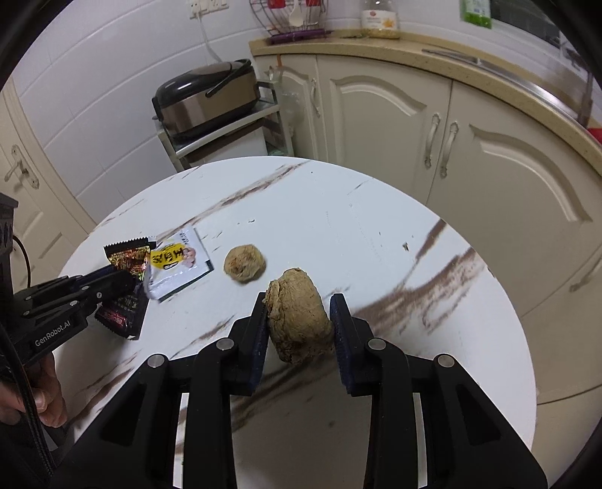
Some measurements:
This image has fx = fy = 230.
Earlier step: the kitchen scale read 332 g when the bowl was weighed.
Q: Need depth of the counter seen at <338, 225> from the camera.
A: About 0.180m
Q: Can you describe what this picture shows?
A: Black gripper jaws hold a wrinkled tan object over a round marble-patterned table with a smaller lump and two packets on it, while another gripper reaches in from the left and cream kitchen cabinets stand behind.
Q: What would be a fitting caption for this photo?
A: A gripper holds a wrinkled brown lump above a round white table in a kitchen.
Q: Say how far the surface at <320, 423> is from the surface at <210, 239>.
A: About 0.165m
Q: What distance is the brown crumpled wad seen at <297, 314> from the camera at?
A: About 0.102m
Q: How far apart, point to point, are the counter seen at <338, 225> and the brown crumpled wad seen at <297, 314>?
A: About 0.096m
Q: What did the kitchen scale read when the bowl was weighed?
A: 332 g
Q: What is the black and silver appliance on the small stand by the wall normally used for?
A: Cooking rice
